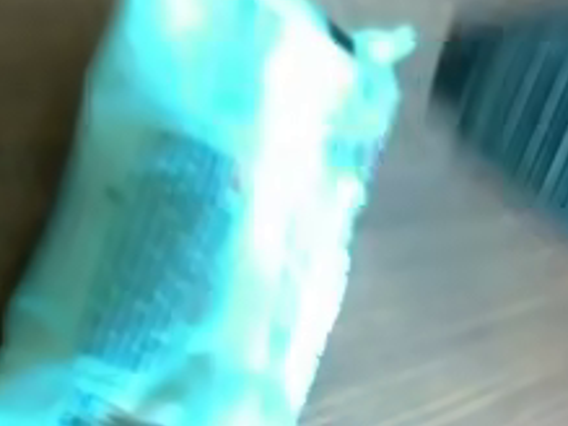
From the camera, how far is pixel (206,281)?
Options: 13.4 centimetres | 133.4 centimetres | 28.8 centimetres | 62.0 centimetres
13.4 centimetres
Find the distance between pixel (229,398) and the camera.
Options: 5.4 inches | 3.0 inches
5.4 inches
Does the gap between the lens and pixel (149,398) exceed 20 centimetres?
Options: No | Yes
No
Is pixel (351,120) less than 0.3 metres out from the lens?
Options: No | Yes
Yes
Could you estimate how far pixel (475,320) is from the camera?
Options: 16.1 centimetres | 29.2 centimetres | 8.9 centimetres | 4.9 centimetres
29.2 centimetres
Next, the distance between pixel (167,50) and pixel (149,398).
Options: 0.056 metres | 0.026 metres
0.056 metres
